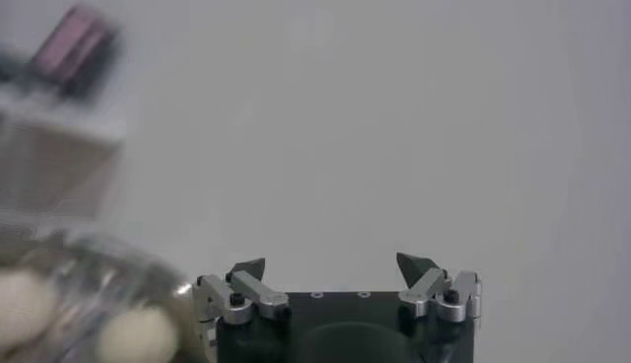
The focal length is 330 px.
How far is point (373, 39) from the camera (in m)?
0.585
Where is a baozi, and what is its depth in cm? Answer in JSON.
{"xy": [136, 335], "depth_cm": 34.0}
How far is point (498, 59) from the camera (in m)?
0.479
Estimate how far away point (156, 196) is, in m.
0.763
